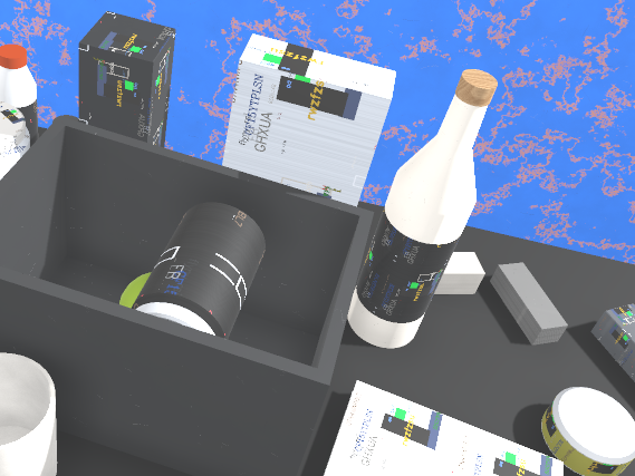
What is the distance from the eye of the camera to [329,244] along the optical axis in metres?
0.700

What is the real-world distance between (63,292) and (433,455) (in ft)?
1.171

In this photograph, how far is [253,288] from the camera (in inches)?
29.83

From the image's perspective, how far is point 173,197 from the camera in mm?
705

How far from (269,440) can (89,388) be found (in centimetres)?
14.8

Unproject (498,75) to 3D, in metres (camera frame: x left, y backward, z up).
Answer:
(-0.236, -1.004, 0.213)

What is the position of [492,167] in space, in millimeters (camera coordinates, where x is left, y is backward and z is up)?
(-250, -1100, 101)

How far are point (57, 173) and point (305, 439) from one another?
13.18 inches

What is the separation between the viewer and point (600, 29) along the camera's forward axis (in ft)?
3.117

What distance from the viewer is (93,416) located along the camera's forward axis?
2.036 ft

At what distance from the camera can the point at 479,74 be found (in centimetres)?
62.9

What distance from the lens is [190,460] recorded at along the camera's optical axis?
24.81 inches

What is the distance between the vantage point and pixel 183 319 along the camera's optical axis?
56.5 cm

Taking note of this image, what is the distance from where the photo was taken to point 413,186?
67.4 cm

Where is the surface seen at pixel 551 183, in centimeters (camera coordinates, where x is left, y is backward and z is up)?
(-33.5, -110.8, 7.9)
